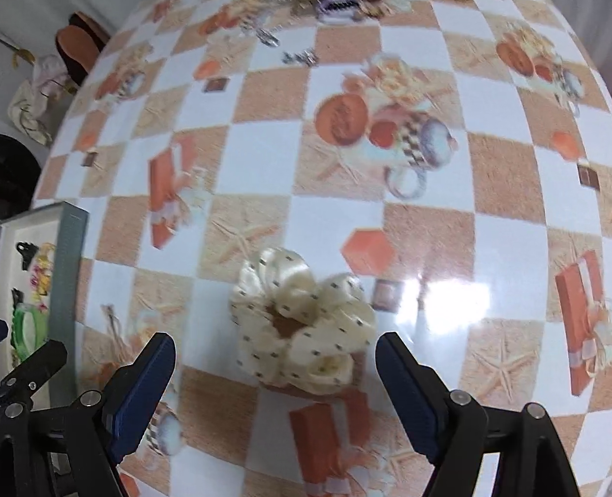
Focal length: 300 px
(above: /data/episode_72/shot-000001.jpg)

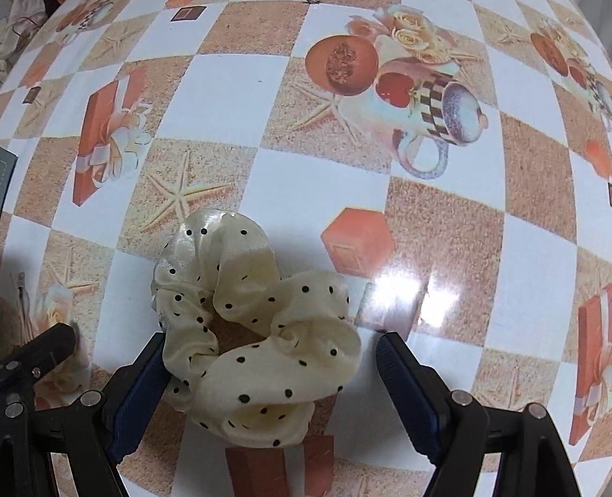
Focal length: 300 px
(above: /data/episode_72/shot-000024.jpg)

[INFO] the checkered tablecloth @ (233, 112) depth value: 14.6 cm
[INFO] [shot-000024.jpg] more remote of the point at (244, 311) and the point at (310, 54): the point at (310, 54)
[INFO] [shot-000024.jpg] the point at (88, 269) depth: 13.6 cm
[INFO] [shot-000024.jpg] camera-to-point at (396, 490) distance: 10.8 cm
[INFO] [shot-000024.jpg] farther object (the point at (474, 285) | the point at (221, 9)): the point at (221, 9)
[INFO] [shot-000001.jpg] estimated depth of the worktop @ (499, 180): 18.0 cm
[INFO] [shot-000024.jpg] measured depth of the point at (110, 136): 15.0 cm
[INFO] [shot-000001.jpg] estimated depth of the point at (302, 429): 17.2 cm
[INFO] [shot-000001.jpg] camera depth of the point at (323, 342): 13.8 cm
